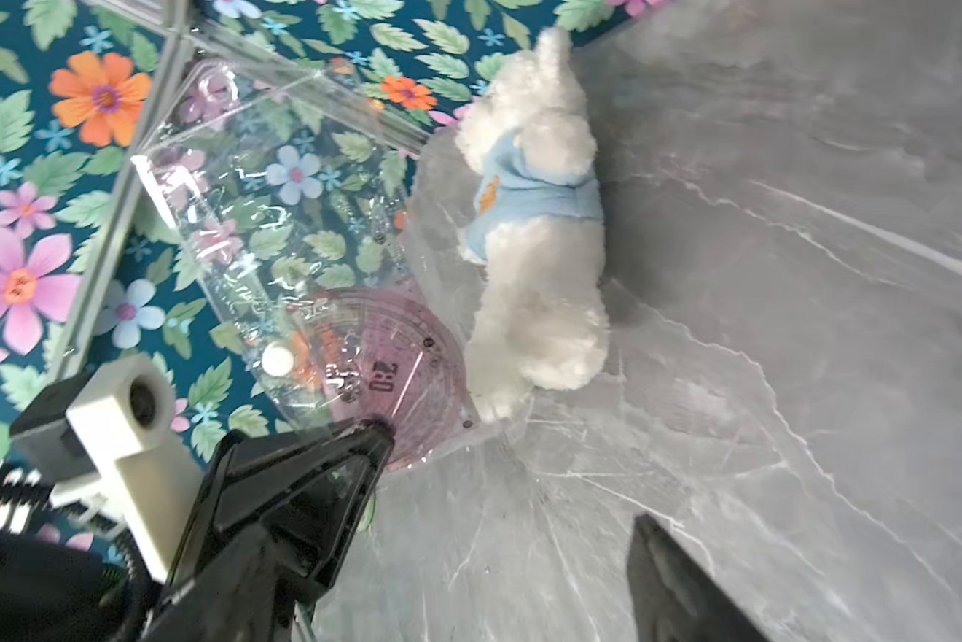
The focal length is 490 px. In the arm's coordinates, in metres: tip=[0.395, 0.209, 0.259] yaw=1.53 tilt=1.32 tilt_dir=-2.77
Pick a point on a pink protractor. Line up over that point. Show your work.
Pink protractor: at (390, 360)
Going straight down, the gripper lands at: (938, 609)
Offset right in the image ≈ -0.088 m
Offset up in the image ≈ 0.082 m
Image right, in the arm's axes = (cos(yaw), sin(yaw)) = (cos(1.53), sin(1.53)) = (0.041, 0.999)
Image up, in the arm's axes = (-sin(yaw), cos(yaw)) = (-0.999, 0.041)
Move = offset right · image right + offset up · image up = -0.088 · (0.041, 0.999) + 0.082 · (-0.999, 0.041) = (-0.086, -0.085) m
New position = tip + move = (0.395, 0.209) + (-0.086, -0.085) = (0.309, 0.124) m
Length of the move = √((-0.086)² + (-0.085)²) = 0.121 m
Already lined up (within 0.02 m)? 0.121 ≥ 0.02, so no
